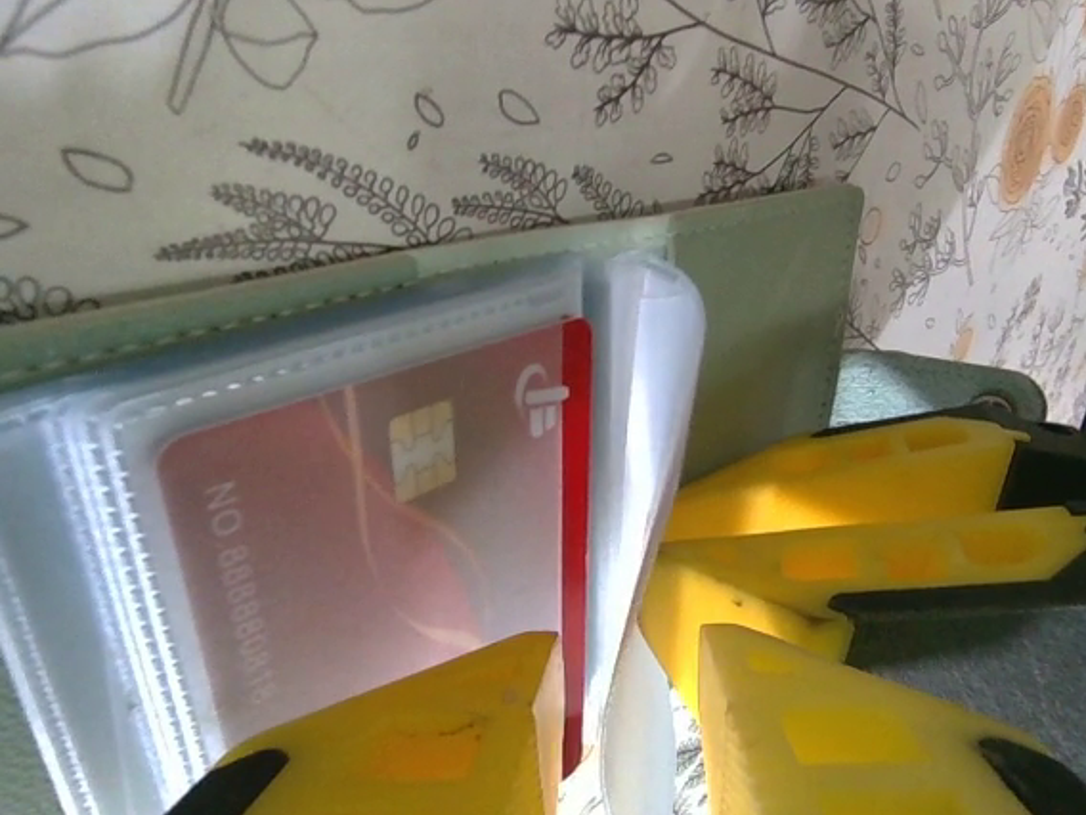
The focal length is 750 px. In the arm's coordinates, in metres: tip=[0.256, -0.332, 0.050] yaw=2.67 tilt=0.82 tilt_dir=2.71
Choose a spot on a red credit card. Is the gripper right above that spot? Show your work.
Red credit card: at (389, 525)
Where the gripper would land: (521, 589)
Error right in the picture: about -0.018 m
Error up in the picture: about 0.020 m
Picture right, in the arm's axes = (cos(yaw), sin(yaw)) = (cos(2.67), sin(2.67)) = (-0.891, 0.454)
Picture up, in the arm's axes = (-sin(yaw), cos(yaw)) = (-0.454, -0.891)
Move = error right * picture right + error up * picture up = -0.018 * (-0.891, 0.454) + 0.020 * (-0.454, -0.891) = (0.007, -0.026) m
New position = tip + move = (0.256, -0.332) + (0.007, -0.026) = (0.263, -0.358) m
Length of the move = sqrt(0.007^2 + (-0.026)^2) = 0.027 m
Lined up (within 0.02 m)? 0.027 >= 0.02, so no
